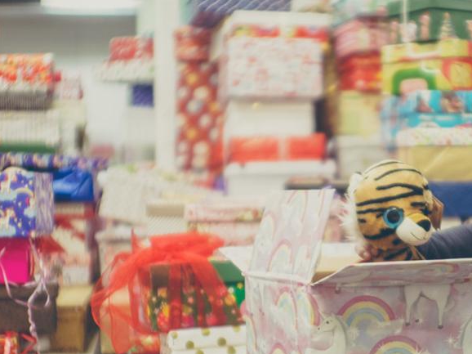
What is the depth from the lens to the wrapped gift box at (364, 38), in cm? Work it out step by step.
Opposite edges: (332, 42), (389, 32)
Actual size parallel to the image plane ~ 22.6 cm
Size in the image = sqrt((389 - 332)**2 + (42 - 32)**2) = 58 px
Focal length ~ 910 px
Distance = focal length * actual size / size in the image = 910 * 22.6 / 58 = 354.6 cm
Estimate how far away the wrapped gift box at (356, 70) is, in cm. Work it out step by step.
Opposite edges: (336, 72), (380, 72)
Actual size parallel to the image plane ~ 17.7 cm
Size in the image = 380 - 336 = 44 px
Distance = focal length * actual size / size in the image = 910 * 17.7 / 44 = 366.1 cm
